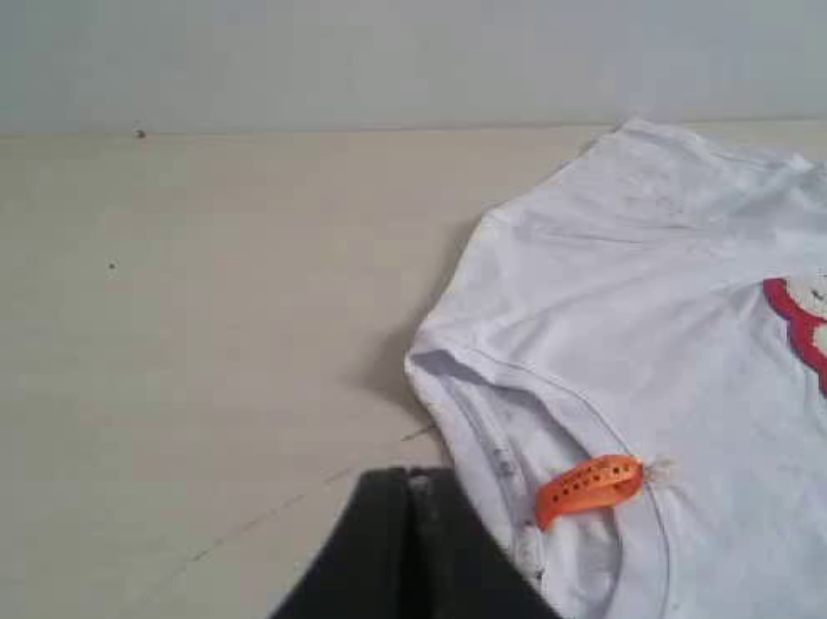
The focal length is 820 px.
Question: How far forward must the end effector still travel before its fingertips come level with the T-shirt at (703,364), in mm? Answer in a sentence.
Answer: Moving straight along its axis, the tool tip reaches the level of the T-shirt at (703,364) after 272 mm.

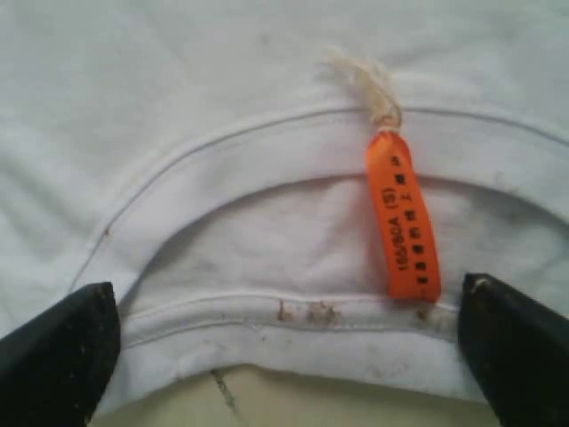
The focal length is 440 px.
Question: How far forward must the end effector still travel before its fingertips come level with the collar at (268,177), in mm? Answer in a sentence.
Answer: Moving straight along its axis, the tool tip reaches the level of the collar at (268,177) after 20 mm.

